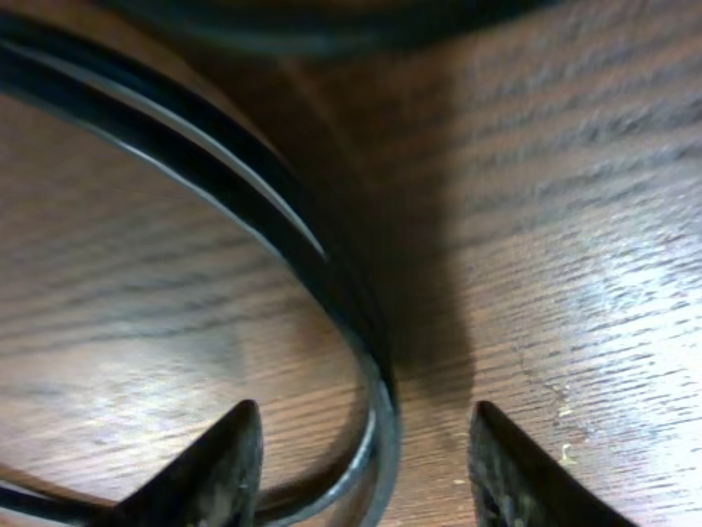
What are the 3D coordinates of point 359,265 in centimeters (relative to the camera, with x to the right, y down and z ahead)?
(0.2, 0.0, 8.6)

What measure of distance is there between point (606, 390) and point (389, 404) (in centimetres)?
4.3

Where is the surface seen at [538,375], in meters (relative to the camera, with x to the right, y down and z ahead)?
(0.037, 0.022, 0.092)

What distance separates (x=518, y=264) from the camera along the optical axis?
0.267ft

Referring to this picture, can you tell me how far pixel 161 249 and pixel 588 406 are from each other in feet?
0.296

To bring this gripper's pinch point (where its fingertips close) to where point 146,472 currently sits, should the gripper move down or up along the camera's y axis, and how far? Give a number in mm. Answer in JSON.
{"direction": "down", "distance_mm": 23}

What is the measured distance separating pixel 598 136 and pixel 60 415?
0.454ft

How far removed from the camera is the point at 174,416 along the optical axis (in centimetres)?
11.8

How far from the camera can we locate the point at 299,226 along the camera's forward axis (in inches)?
3.03

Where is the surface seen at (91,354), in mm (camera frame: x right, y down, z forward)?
(-60, 21, 112)

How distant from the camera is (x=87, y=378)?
0.116m

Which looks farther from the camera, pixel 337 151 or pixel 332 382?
pixel 332 382

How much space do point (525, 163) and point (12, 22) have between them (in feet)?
0.266

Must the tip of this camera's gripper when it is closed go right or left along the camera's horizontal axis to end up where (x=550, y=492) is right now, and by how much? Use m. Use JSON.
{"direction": "right", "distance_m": 0.023}

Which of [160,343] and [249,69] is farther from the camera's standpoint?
[160,343]

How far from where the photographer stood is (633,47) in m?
0.062

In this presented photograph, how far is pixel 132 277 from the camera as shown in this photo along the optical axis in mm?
98

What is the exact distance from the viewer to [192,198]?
0.086m

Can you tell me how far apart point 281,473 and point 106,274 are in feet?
0.213

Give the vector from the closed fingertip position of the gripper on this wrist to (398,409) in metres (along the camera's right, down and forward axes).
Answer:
(0.007, -0.003, 0.008)

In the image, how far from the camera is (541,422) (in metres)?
0.098

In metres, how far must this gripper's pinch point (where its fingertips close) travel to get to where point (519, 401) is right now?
0.032

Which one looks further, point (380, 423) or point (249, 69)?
point (380, 423)

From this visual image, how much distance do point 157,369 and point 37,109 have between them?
59 mm

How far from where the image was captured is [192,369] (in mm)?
108
